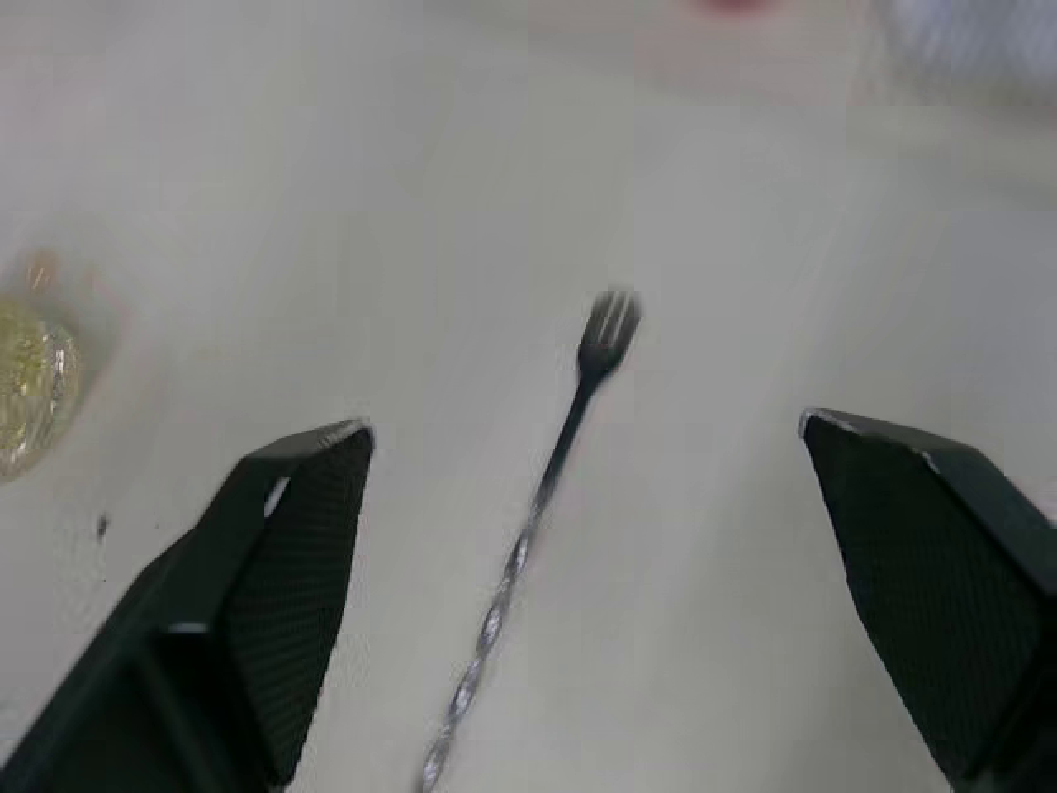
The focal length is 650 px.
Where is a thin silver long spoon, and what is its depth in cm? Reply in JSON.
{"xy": [615, 313], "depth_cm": 20.7}
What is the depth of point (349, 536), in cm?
9.1
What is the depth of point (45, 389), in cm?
22.5
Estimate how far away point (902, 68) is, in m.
0.20
